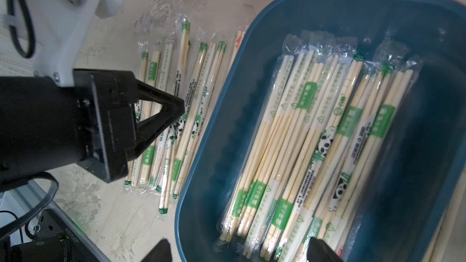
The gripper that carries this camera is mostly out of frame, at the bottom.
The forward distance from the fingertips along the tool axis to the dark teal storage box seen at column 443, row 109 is 7.6 cm.
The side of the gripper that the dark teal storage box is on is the right.
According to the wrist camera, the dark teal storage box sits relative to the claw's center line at 4.4 cm up.
